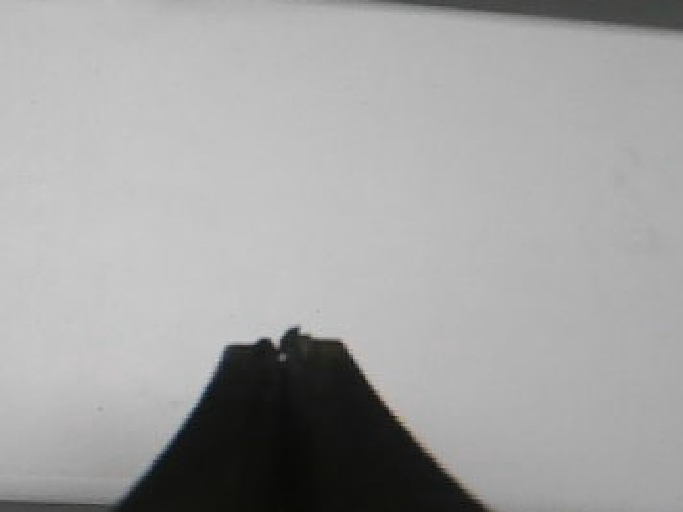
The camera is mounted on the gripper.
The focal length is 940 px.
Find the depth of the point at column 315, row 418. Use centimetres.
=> 9.9
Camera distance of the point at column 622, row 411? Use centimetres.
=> 31.4
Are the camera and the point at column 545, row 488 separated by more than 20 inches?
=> Nope
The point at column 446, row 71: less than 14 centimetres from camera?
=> Nope
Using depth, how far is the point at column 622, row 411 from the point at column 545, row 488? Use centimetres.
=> 3.6
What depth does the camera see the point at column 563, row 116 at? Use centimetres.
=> 32.6
